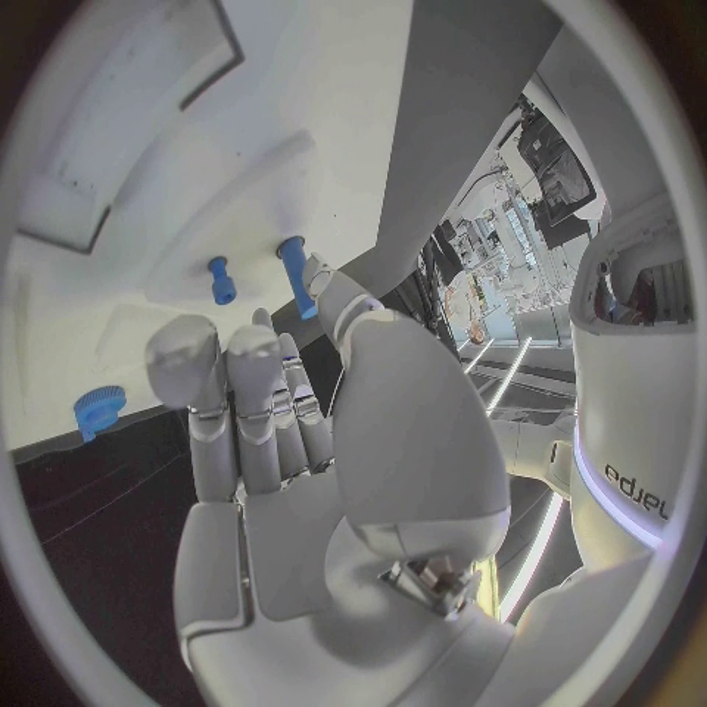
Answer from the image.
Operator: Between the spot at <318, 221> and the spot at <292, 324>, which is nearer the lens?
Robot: The spot at <318, 221>.
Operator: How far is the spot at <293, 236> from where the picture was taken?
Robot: 5.0 inches.
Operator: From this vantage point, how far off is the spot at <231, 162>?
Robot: 2.3 inches.
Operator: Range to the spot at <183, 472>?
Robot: 22.5 inches.
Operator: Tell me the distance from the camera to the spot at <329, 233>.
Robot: 6.0 inches.
